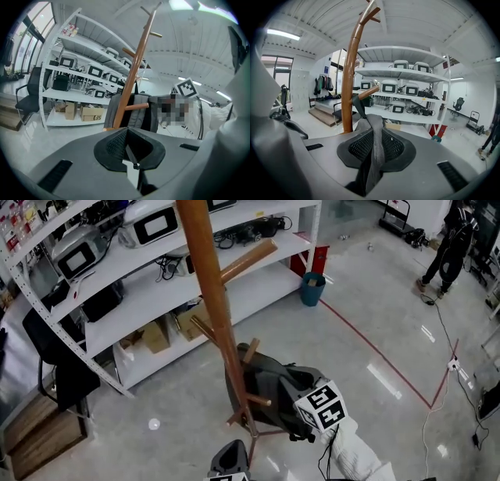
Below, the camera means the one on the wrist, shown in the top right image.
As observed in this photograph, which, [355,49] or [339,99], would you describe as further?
[339,99]

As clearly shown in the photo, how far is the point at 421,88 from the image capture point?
1490 mm

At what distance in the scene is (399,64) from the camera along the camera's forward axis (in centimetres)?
95.4

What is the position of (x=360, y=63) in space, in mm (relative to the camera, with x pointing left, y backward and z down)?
(328, -988, -695)

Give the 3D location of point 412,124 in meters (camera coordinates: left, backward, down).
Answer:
(-1.034, -1.492, 0.724)

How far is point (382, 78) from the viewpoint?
1491 millimetres

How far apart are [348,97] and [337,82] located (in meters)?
5.18

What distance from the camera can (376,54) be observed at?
107.3 cm

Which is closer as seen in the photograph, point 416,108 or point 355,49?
point 355,49

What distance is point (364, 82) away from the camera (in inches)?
47.84

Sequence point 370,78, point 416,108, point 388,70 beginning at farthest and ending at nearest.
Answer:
1. point 370,78
2. point 416,108
3. point 388,70

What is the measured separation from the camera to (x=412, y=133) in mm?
1137

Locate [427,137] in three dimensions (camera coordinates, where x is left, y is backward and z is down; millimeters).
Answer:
(-1110, -947, 846)

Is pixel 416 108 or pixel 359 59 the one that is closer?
pixel 359 59

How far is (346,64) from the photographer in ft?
0.45

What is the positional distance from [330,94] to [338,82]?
128.9 centimetres

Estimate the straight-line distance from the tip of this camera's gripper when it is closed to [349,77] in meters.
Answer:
0.14

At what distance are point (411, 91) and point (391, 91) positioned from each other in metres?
0.38

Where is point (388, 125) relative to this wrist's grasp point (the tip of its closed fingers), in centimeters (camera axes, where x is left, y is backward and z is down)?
(-20.0, -92.1, 42.0)

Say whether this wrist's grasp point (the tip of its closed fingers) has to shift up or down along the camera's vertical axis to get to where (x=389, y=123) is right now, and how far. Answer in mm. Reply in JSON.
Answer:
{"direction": "down", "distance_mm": 379}

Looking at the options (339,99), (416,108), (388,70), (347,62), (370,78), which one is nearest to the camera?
(347,62)

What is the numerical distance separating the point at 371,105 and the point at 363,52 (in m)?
1.19

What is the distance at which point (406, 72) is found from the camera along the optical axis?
864 millimetres

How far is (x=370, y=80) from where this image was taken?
3.869 ft

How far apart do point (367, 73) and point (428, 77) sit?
4.236ft

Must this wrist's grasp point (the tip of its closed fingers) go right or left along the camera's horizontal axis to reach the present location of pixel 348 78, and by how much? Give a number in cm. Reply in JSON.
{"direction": "left", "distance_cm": 7.1}

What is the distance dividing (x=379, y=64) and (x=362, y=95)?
162.2cm
